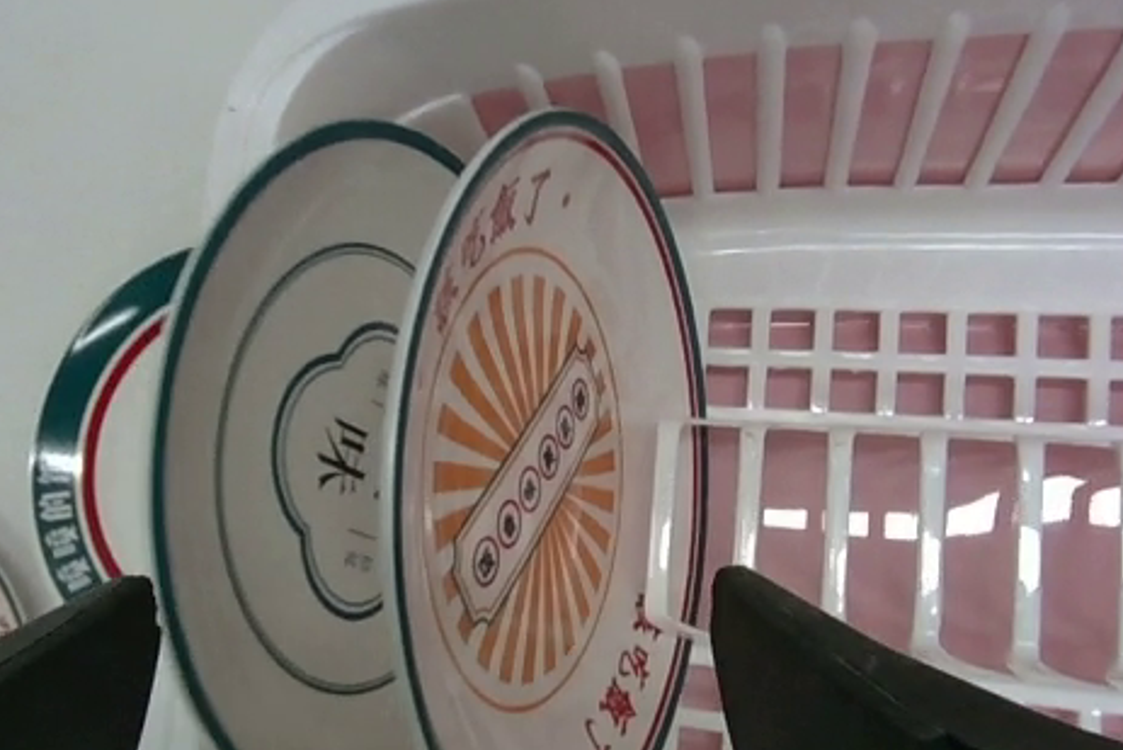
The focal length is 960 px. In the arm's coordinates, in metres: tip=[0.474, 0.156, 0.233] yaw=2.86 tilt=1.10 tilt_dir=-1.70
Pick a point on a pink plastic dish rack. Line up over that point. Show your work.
Pink plastic dish rack: pixel (937, 146)
Going straight down, the gripper lands at: (556, 620)
Error right in the picture ~ 0.106 m
Error up in the picture ~ 0.130 m
Picture right, in the arm's axes = (cos(yaw), sin(yaw)) = (cos(2.86), sin(2.86)) = (-0.961, 0.278)
Picture up, in the arm's axes = (-sin(yaw), cos(yaw)) = (-0.278, -0.961)
Move = error right * picture right + error up * picture up = 0.106 * (-0.961, 0.278) + 0.130 * (-0.278, -0.961) = (-0.138, -0.095) m
New position = tip + move = (0.474, 0.156) + (-0.138, -0.095) = (0.336, 0.061) m
Length of the move = sqrt((-0.138)**2 + (-0.095)**2) = 0.168 m
Lined up before moving (within 0.02 m)? 0.168 >= 0.02, so no
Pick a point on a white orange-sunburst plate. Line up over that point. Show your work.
White orange-sunburst plate: pixel (549, 338)
Going straight down, the gripper lands at: (556, 620)
Error right in the picture ~ 0.003 m
Error up in the picture ~ 0.070 m
Picture right, in the arm's axes = (cos(yaw), sin(yaw)) = (cos(2.86), sin(2.86)) = (-0.961, 0.278)
Picture up, in the arm's axes = (-sin(yaw), cos(yaw)) = (-0.278, -0.961)
Move = error right * picture right + error up * picture up = 0.003 * (-0.961, 0.278) + 0.070 * (-0.278, -0.961) = (-0.022, -0.066) m
New position = tip + move = (0.474, 0.156) + (-0.022, -0.066) = (0.452, 0.090) m
Length of the move = sqrt((-0.022)**2 + (-0.066)**2) = 0.070 m
Lined up before moving (within 0.02 m)? 0.070 >= 0.02, so no
